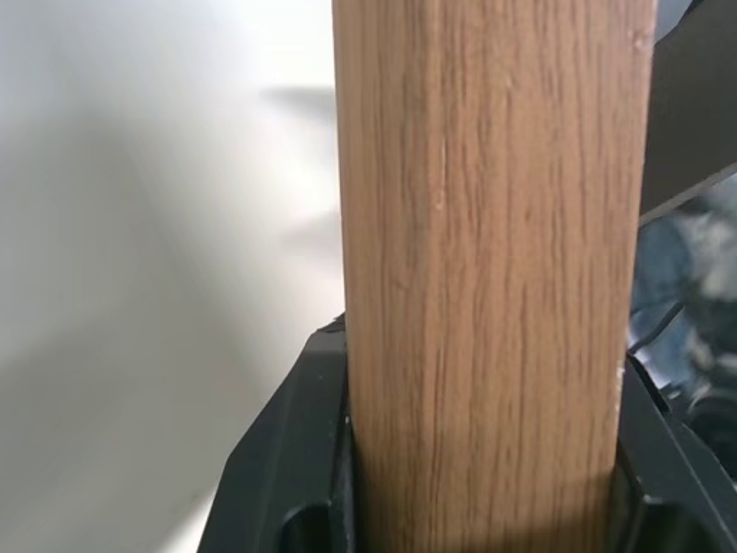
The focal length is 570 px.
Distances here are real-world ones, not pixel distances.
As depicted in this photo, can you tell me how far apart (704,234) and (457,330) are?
0.970 feet

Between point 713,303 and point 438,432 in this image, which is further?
point 713,303

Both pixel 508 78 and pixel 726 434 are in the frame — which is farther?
pixel 726 434

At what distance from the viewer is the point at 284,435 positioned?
63 millimetres

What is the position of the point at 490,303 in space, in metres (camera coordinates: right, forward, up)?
(0.012, 0.055, -0.003)

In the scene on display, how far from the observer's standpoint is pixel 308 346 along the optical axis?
79mm

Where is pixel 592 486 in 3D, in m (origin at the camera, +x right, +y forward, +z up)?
(0.024, 0.059, -0.023)

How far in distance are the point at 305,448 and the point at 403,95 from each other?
0.038 metres

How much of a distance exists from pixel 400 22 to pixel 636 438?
50mm

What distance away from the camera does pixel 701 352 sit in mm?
323

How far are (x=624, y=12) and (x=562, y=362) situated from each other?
0.034m

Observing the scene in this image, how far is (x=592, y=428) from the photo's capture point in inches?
2.28

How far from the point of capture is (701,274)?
12.00 inches

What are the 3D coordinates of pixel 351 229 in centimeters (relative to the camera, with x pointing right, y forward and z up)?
(-0.2, 6.1, 0.5)

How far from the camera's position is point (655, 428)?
0.062 meters

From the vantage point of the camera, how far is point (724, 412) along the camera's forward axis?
1.043ft

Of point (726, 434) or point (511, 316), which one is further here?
point (726, 434)

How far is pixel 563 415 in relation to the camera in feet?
0.188

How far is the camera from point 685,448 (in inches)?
2.35
